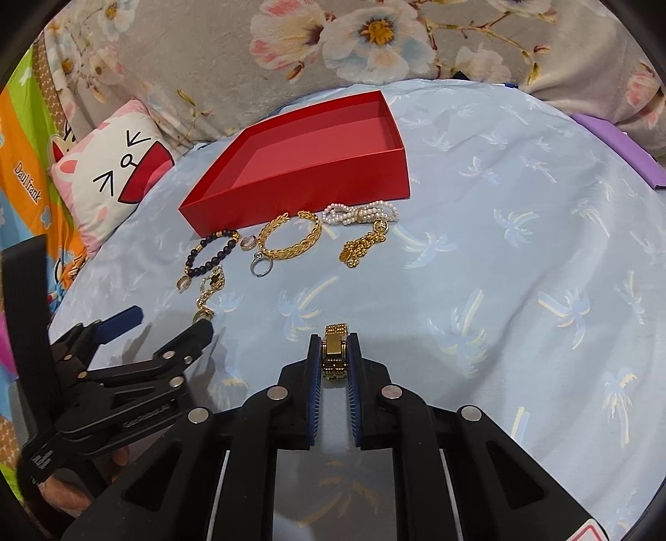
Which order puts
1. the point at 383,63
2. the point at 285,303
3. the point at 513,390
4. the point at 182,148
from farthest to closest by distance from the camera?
1. the point at 182,148
2. the point at 383,63
3. the point at 285,303
4. the point at 513,390

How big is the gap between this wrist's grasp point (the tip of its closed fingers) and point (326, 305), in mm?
47

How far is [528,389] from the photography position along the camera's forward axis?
0.098m

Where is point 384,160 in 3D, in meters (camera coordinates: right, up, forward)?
(0.040, 0.096, 0.189)

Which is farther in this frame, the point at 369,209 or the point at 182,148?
the point at 182,148

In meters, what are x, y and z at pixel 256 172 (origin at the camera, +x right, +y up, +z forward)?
(-0.117, 0.160, 0.348)

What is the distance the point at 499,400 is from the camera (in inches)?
3.99

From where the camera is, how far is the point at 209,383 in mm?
155

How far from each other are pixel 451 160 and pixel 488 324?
0.196 metres

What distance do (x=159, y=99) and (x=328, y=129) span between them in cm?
53.5

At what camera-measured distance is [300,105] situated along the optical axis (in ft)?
1.506

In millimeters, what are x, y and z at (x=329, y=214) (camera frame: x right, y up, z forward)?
(-5, 61, 234)

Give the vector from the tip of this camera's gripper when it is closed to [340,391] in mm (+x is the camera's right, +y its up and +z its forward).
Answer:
(2, -25, 3)

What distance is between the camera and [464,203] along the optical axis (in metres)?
0.195

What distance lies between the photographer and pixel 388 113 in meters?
0.251

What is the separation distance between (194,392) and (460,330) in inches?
7.15

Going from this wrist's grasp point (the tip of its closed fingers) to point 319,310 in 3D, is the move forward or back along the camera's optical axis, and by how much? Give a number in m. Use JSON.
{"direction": "forward", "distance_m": 0.042}

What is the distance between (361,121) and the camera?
36.1 cm

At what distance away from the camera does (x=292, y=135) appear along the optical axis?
0.391m

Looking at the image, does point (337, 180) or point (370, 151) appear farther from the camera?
point (370, 151)

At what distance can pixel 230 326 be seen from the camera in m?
0.182

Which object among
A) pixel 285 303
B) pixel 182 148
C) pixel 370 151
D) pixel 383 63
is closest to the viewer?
pixel 285 303

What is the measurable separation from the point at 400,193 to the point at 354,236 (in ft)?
0.195

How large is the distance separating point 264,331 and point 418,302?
0.104 meters

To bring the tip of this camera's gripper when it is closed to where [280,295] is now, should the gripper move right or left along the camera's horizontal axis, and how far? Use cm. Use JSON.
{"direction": "left", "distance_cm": 4.1}

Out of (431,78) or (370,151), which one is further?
(431,78)

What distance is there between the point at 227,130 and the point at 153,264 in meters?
0.466
